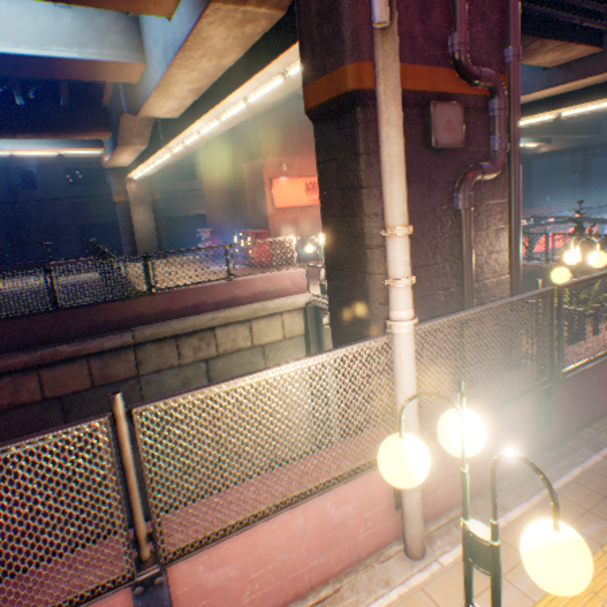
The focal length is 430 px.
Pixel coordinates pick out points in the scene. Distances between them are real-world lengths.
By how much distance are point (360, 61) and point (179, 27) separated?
5.92 meters

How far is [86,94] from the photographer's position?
2081cm

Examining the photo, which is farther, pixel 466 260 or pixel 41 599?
pixel 466 260

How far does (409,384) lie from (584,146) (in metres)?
52.5

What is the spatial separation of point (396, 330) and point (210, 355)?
447 inches

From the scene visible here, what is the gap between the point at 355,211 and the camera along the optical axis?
18.9 ft

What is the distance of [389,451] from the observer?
7.65ft

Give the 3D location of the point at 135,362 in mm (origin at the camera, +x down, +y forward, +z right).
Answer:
(1697, 13302, -4952)

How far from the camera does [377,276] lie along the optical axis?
19.0 feet

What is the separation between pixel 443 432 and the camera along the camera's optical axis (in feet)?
8.36

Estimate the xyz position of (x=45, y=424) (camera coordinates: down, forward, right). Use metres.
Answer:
(3.26, 12.54, -7.04)

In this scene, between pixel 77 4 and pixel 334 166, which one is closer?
pixel 334 166

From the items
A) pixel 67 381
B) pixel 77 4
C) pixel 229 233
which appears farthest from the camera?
pixel 229 233

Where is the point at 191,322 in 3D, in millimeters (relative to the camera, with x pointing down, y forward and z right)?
(524, 13700, -3421)

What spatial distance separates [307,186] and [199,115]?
10.6 meters

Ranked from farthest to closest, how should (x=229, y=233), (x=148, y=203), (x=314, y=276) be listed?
(x=148, y=203) > (x=229, y=233) > (x=314, y=276)

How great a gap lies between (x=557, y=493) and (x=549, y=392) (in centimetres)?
113

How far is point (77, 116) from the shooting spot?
70.4 feet

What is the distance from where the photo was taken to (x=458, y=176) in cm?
610

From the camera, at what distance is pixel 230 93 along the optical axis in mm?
11035

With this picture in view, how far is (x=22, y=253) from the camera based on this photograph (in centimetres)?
4139

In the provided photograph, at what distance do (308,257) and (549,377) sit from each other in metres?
20.1

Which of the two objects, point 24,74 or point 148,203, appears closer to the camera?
point 24,74
